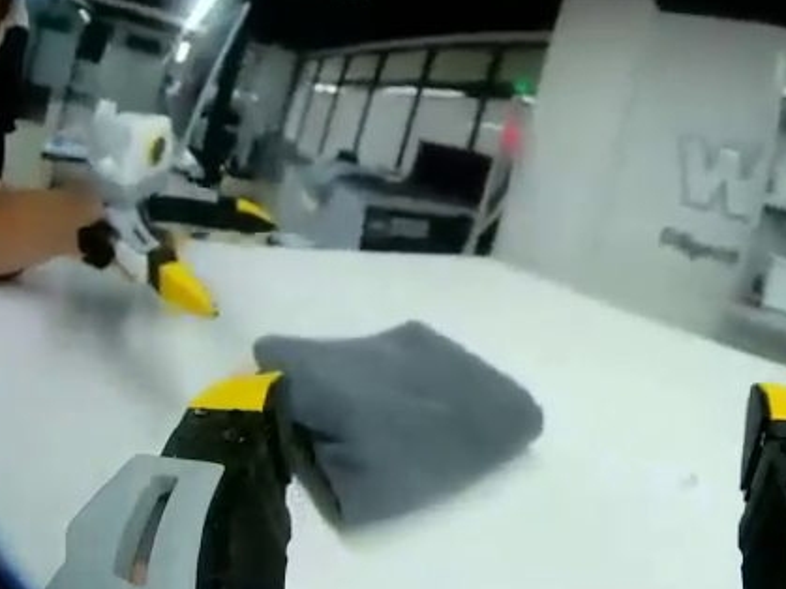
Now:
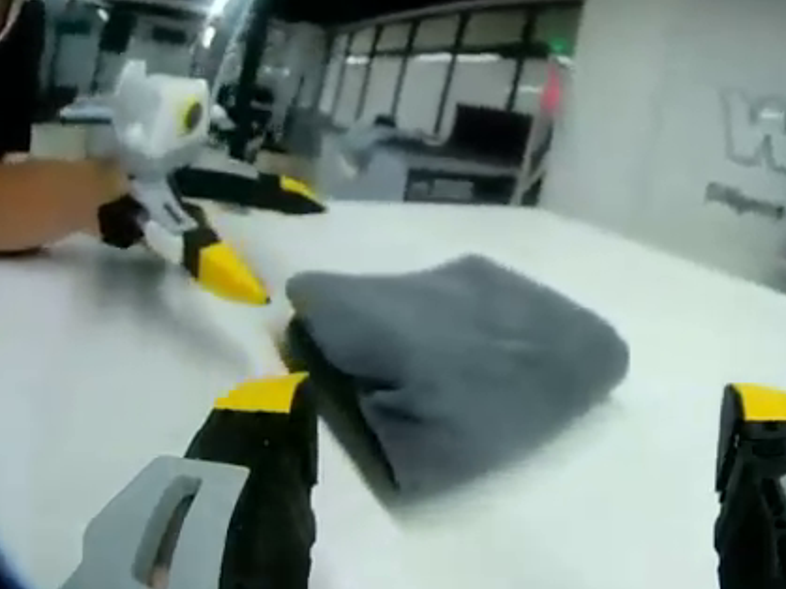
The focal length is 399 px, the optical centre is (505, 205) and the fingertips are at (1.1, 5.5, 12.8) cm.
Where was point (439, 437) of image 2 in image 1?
[378, 480]
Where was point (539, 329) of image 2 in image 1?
[466, 393]
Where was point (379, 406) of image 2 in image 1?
[328, 453]
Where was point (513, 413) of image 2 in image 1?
[438, 464]
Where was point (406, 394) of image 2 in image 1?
[350, 446]
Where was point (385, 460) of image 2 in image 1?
[333, 494]
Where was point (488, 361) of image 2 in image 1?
[420, 420]
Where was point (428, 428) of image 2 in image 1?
[369, 474]
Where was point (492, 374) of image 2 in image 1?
[422, 431]
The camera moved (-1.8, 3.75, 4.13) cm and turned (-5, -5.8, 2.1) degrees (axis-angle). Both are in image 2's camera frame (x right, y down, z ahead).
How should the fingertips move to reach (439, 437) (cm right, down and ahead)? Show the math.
Match in image 1: (378, 480)
Lens distortion: too large to triangulate
Depth ≈ 15.1 cm
Right of the camera ≈ -2.9 cm
Down from the camera ≈ 10.2 cm
From the fingertips = (right, down, depth) - fingertips = (-2.9, 10.2, 15.1) - (1.1, 5.5, 12.8) = (-4.0, 4.7, 2.3) cm
Is that point where the fingertips would close? no
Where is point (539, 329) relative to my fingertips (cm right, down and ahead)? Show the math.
Match in image 1: (466, 393)
Lens distortion: too large to triangulate
Depth ≈ 25.4 cm
Right of the camera ≈ 2.3 cm
Down from the camera ≈ 8.2 cm
From the fingertips = (right, down, depth) - fingertips = (2.3, 8.2, 25.4) - (1.1, 5.5, 12.8) = (1.2, 2.7, 12.6) cm
Is that point where the fingertips would close? no
